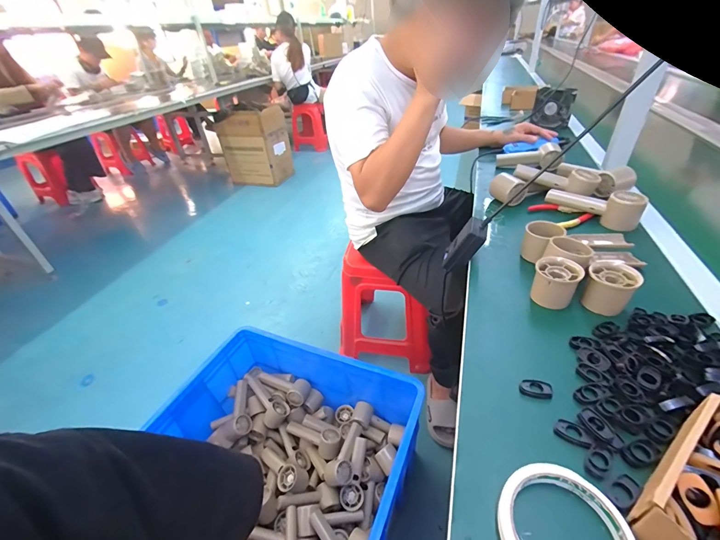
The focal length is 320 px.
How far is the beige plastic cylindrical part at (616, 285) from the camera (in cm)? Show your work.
Endpoints: (585, 283), (643, 283)
Real size ≈ 7.9 cm
Size in pixels = 643 − 585 = 58 px
Distance from the camera = focal length × real size ÷ size in pixels = 320 × 7.9 ÷ 58 = 43.6 cm
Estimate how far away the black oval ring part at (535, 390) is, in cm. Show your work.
Endpoints: (518, 386), (553, 391)
Real size ≈ 3.9 cm
Size in pixels = √((553 − 518)² + (391 − 386)²) = 35 px
Distance from the camera = focal length × real size ÷ size in pixels = 320 × 3.9 ÷ 35 = 35.7 cm
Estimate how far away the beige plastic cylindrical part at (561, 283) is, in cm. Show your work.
Endpoints: (533, 277), (584, 277)
Real size ≈ 7.1 cm
Size in pixels = 584 − 533 = 51 px
Distance from the camera = focal length × real size ÷ size in pixels = 320 × 7.1 ÷ 51 = 44.5 cm
